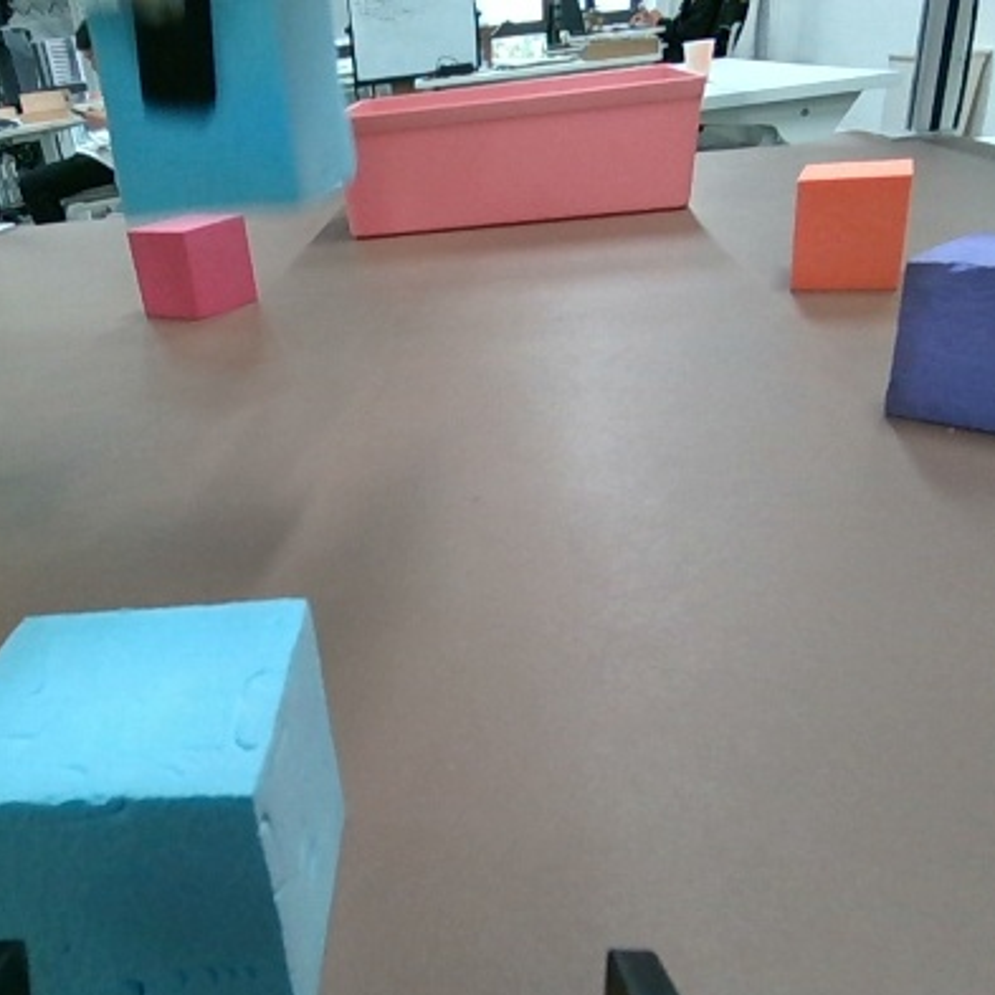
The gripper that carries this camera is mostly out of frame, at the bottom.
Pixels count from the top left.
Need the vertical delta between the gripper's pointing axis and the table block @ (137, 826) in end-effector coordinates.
It's 28 millimetres up.

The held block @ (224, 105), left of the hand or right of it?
Left for the held block @ (224, 105).

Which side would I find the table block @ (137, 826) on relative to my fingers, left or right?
Left, that's it.

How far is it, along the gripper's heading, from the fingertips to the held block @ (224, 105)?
182 millimetres forward.

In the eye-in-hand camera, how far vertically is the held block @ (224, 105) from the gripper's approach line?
I'd say 207 millimetres up.

